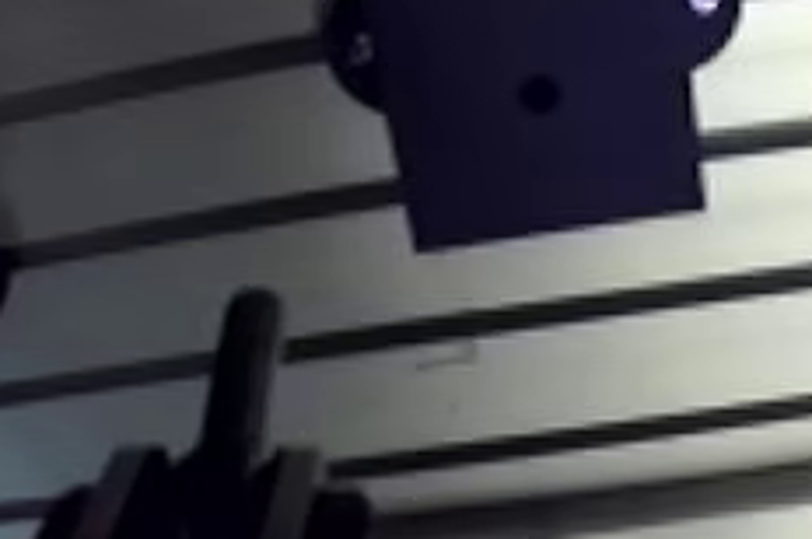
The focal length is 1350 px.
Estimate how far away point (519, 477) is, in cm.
46.7
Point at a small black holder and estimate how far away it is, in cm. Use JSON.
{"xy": [533, 8], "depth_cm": 30.6}
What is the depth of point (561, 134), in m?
0.32
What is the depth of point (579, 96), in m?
0.32
